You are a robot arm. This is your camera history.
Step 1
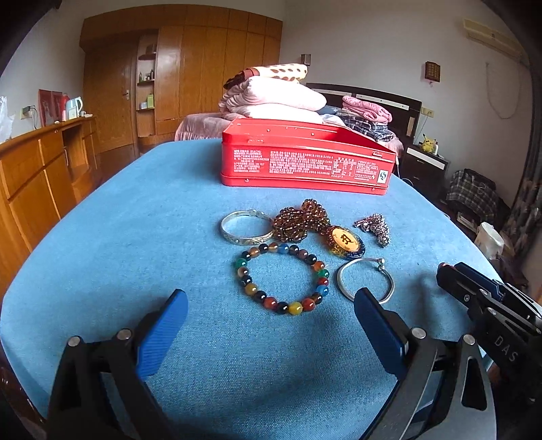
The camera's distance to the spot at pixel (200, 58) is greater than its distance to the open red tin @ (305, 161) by 82 in.
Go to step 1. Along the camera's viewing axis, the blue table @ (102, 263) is 5 in out.
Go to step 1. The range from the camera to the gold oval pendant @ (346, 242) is 7 in.
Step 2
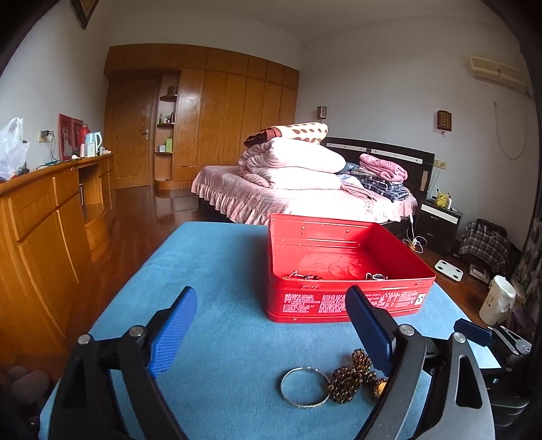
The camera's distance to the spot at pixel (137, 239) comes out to 58 in.
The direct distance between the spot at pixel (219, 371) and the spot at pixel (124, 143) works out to 155 in.
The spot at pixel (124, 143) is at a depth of 107 in.
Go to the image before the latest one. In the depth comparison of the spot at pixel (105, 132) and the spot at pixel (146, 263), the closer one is the spot at pixel (146, 263).
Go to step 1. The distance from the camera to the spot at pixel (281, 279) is 6 in.
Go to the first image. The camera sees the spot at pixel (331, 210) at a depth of 9 in.
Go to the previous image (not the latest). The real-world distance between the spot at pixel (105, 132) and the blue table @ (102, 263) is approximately 155 in.
